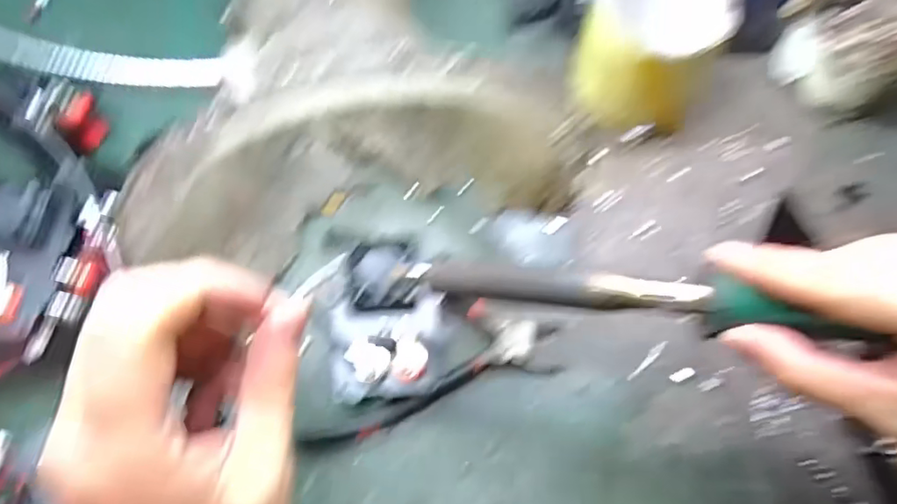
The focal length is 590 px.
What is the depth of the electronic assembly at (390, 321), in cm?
31.8
